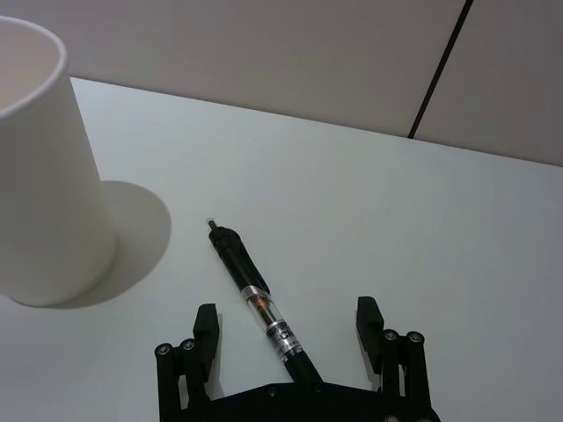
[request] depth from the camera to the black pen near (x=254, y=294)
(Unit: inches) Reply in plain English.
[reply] It's 7.3 inches away.
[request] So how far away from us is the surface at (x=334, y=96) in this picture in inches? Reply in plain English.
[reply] Estimated at 11.0 inches.
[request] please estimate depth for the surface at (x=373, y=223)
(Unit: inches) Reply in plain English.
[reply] 9.3 inches, roughly.
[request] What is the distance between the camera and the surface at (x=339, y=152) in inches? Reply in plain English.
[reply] Depth: 10.8 inches.
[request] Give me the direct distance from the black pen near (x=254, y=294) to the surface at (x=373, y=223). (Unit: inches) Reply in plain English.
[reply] About 3.9 inches apart.
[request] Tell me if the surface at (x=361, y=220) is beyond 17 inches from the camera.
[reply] no
